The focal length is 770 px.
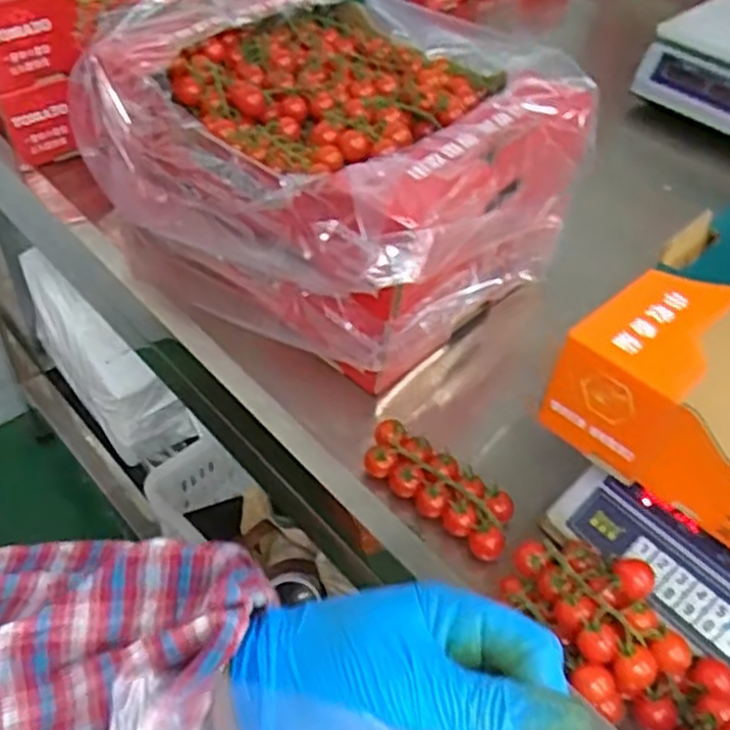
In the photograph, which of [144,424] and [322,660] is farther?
[144,424]

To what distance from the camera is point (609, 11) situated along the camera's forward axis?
1686 mm

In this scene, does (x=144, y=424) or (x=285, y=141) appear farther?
(x=144, y=424)

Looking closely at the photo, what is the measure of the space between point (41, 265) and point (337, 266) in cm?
81.7

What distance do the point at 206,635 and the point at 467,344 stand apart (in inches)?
25.06

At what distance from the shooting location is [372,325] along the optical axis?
65.2 cm

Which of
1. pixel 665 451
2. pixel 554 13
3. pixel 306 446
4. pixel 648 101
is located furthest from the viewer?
pixel 554 13

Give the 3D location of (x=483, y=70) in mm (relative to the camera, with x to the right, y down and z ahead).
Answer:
(121, -300, 797)

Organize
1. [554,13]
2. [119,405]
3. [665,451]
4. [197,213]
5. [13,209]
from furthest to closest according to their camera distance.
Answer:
[554,13]
[119,405]
[13,209]
[197,213]
[665,451]

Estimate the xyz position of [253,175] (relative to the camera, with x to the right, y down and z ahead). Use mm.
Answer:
(-101, -170, 692)

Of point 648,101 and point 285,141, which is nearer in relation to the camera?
point 285,141

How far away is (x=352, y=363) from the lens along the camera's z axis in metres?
0.705

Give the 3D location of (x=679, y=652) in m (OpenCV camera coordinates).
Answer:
(0.207, 0.189, 0.508)

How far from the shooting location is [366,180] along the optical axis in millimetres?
609

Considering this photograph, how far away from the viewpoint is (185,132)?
70.1 cm

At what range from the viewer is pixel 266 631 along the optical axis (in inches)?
9.97

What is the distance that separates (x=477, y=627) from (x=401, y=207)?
1.283 feet

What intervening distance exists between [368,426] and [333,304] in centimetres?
12.7

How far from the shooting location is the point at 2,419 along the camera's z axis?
1534 mm

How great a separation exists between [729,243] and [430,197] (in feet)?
0.762

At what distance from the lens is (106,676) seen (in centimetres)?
24.0

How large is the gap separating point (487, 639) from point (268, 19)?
2.433 feet

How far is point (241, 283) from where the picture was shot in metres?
0.740
